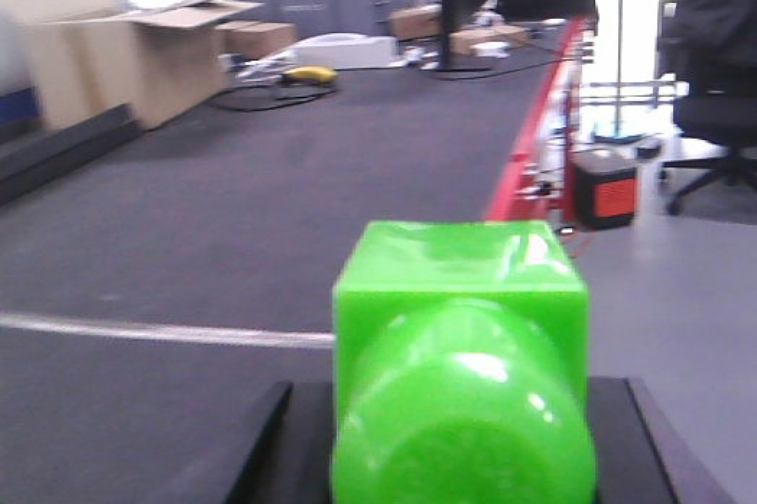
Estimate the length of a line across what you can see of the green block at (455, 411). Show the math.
True size: about 3.2 cm
Edges: (335, 411), (585, 411)
Size in the image = 585 - 335 = 250 px
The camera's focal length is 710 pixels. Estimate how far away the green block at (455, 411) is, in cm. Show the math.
Distance = focal length * true size / size in the image = 710 * 3.2 / 250 = 9.1 cm
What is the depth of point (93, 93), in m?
1.61
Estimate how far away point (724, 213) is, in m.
3.00
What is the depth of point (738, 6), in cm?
273.4
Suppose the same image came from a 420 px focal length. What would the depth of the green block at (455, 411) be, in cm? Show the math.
Distance = focal length * true size / size in the image = 420 * 3.2 / 250 = 5.4 cm
